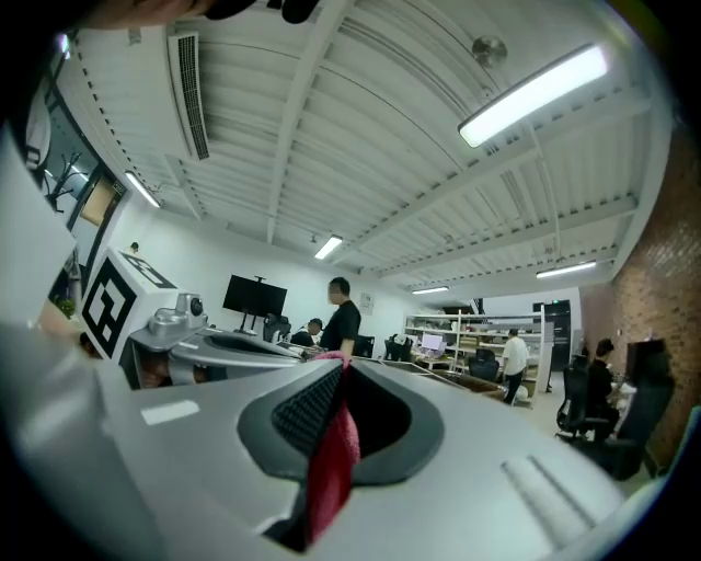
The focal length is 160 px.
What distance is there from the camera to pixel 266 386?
60 millimetres

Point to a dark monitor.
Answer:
(254, 295)

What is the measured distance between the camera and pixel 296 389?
0.198ft
